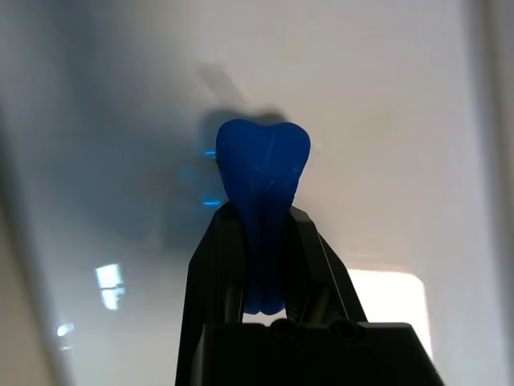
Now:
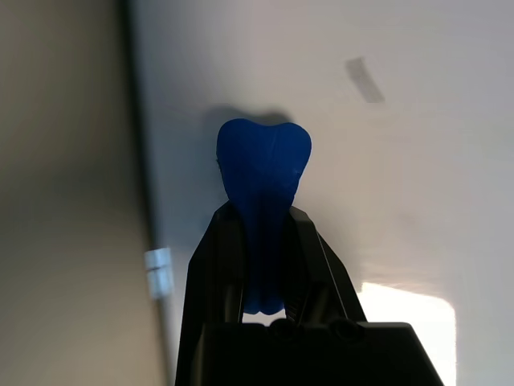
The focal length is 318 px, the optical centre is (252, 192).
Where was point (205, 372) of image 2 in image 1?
on the gripper
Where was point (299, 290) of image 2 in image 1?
on the gripper
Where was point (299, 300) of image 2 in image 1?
on the gripper
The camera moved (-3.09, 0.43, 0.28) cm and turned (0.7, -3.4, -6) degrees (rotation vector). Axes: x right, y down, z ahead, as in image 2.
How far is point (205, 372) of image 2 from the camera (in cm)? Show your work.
Same point in image 1: it moves with the camera, so can't triangulate
Estimated depth ≈ 5.6 cm
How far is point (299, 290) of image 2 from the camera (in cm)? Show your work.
Same point in image 1: it moves with the camera, so can't triangulate
Estimated depth ≈ 9.5 cm
